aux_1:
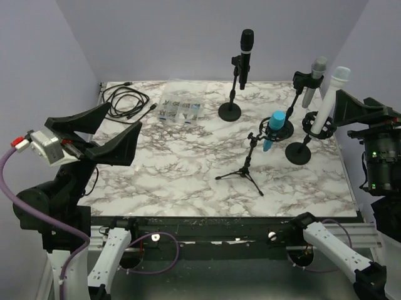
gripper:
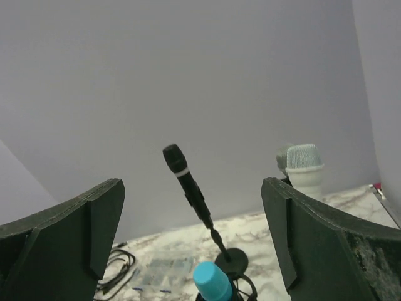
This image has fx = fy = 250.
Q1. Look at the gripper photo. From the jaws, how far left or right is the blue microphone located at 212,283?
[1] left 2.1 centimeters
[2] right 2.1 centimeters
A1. 2

